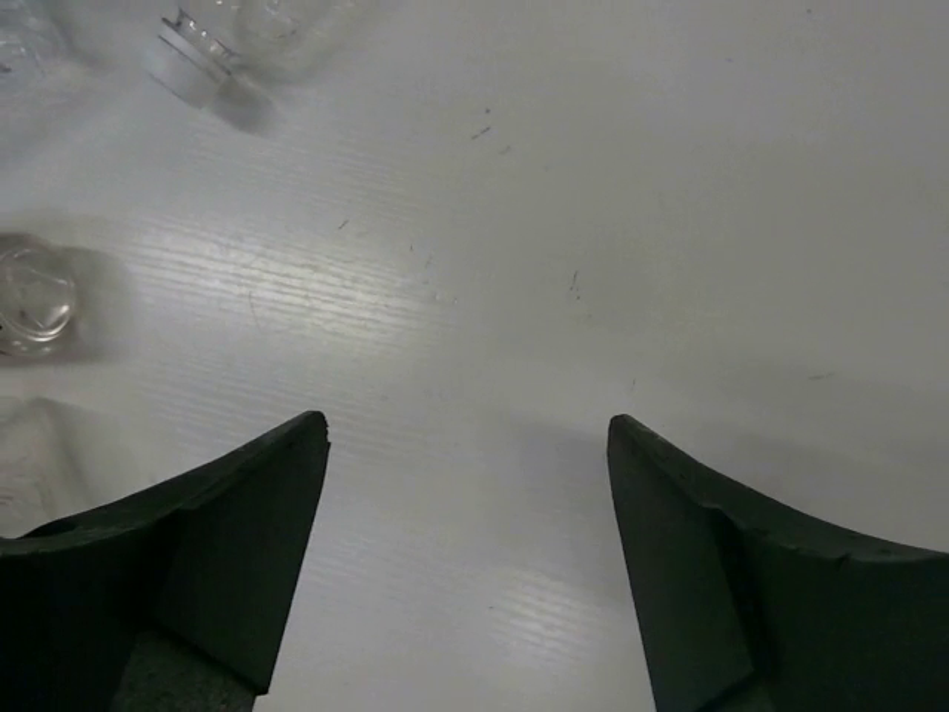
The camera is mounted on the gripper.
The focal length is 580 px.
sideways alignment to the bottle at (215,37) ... Left by 5.2 in.
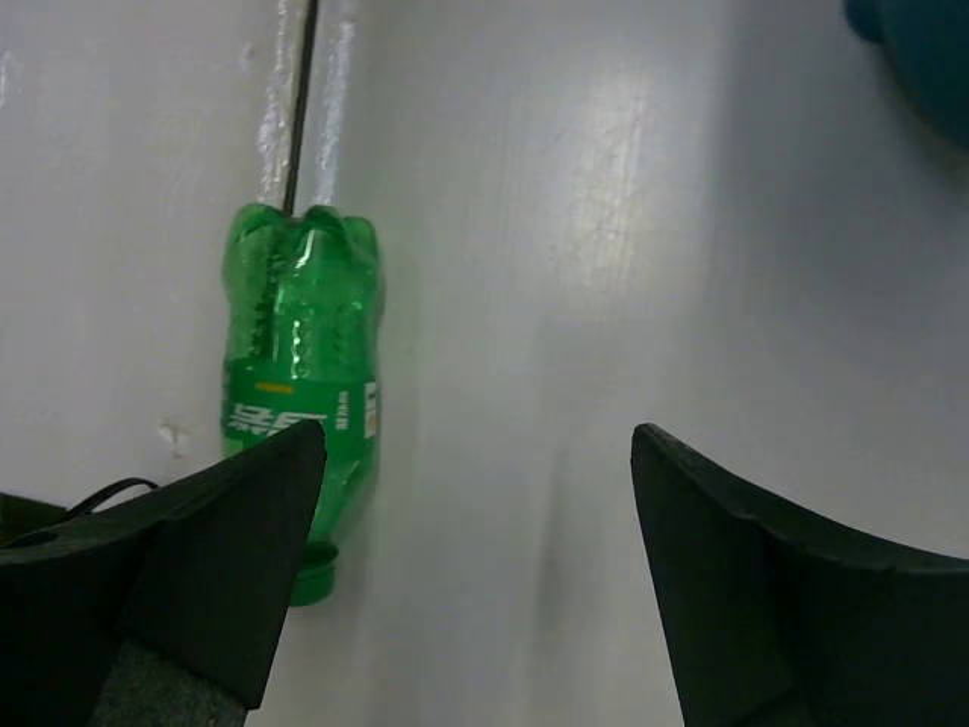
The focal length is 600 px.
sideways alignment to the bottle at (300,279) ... Left by 2.7 in.
